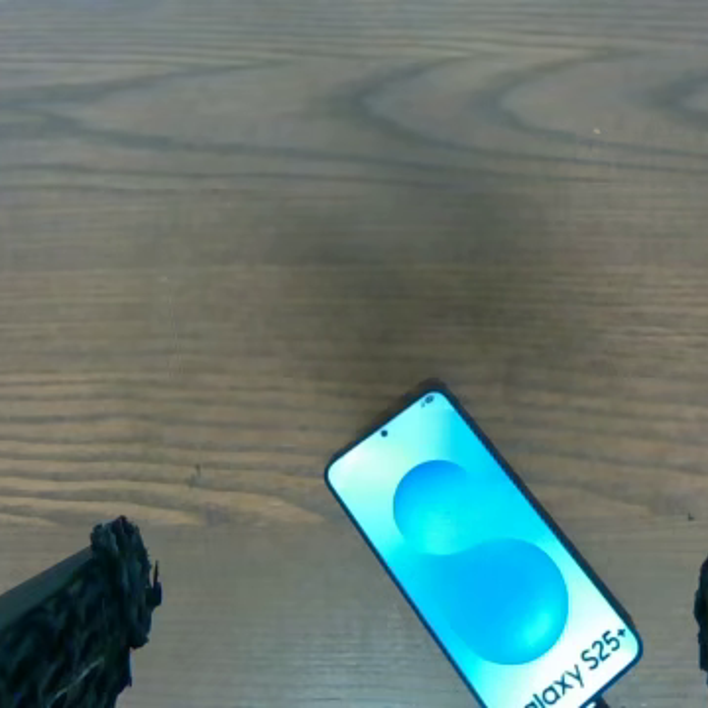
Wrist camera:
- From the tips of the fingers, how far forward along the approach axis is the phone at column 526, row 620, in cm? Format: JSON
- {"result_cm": 13.5}
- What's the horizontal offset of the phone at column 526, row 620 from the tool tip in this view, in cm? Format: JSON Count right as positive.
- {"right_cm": 4.6}
